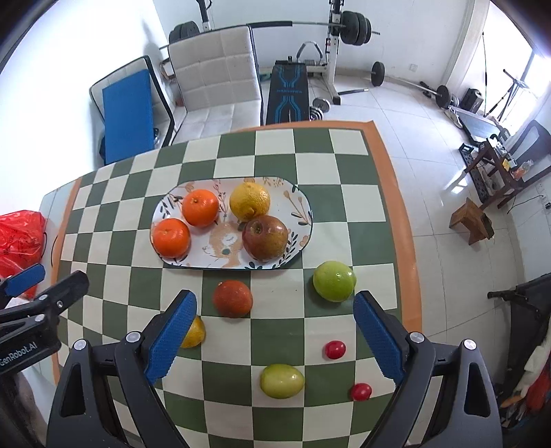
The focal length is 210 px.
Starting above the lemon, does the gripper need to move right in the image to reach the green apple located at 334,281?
yes
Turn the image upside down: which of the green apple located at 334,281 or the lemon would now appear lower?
the lemon
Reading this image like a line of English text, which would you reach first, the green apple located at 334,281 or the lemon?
the lemon
